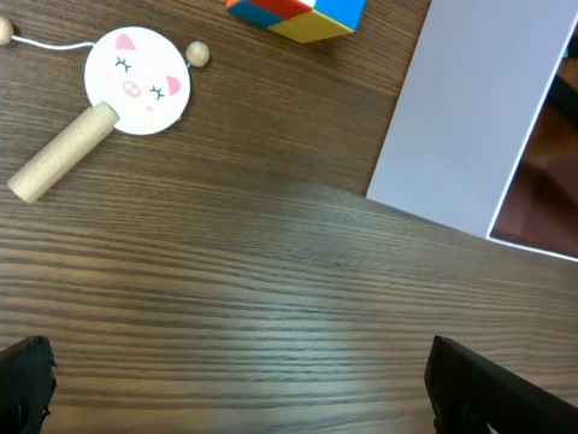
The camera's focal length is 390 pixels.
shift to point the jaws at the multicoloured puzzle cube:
Right: 0.03 metres; up: 0.08 metres.
